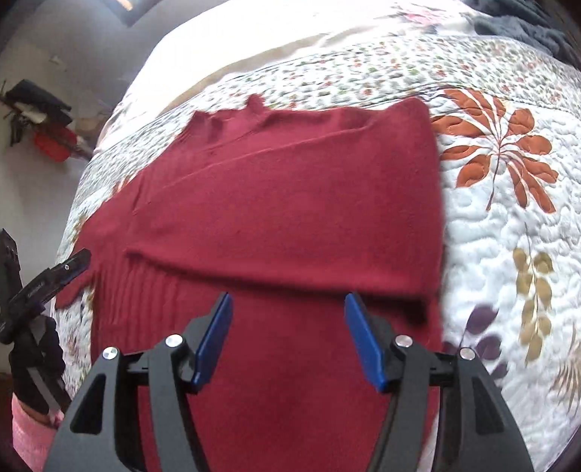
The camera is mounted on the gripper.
<question>In this image, is the surface at (419, 256) over 7 centimeters away from the camera?
Options: Yes | No</question>
<answer>Yes</answer>
<question>Which one is more in the foreground, the surface at (406, 279) or the surface at (147, 99)?
Options: the surface at (147, 99) | the surface at (406, 279)</question>
<answer>the surface at (406, 279)</answer>
<question>Work out how far the surface at (422, 210) is from the camera's viewpoint.
Options: 15.1 centimeters | 27.6 centimeters</question>
<answer>15.1 centimeters</answer>
<question>how far away is the surface at (351, 181) from the camera in this shot
Options: 19.4 centimeters | 40.3 centimeters</question>
<answer>19.4 centimeters</answer>
<question>How far back from the lens is the surface at (341, 428)?
Options: 27.1 centimeters | 115.4 centimeters | 13.1 centimeters | 55.9 centimeters</question>
<answer>13.1 centimeters</answer>
<question>Estimate depth: the surface at (415, 243).
Options: 65.9 centimeters | 24.3 centimeters | 14.8 centimeters | 40.1 centimeters</question>
<answer>14.8 centimeters</answer>
<question>What distance separates the surface at (341, 428) from the surface at (406, 279)?
Options: 3.5 centimeters | 12.8 centimeters | 6.7 centimeters</question>
<answer>12.8 centimeters</answer>
